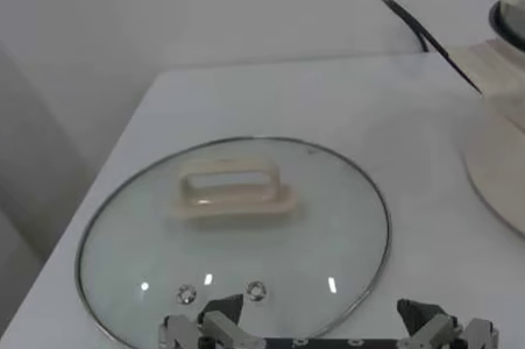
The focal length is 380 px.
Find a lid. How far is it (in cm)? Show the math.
Location: (250, 216)
Edges: (77, 263), (389, 221)
Span in pixels = √((389 - 77)² + (263 - 221)²) = 315 px
Physical span ≈ 26.8 cm
Distance from the camera = focal length × physical span / span in pixels = 380 × 26.8 / 315 = 32.3 cm
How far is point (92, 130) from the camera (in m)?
0.672
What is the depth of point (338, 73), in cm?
57.2
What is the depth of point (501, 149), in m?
0.310
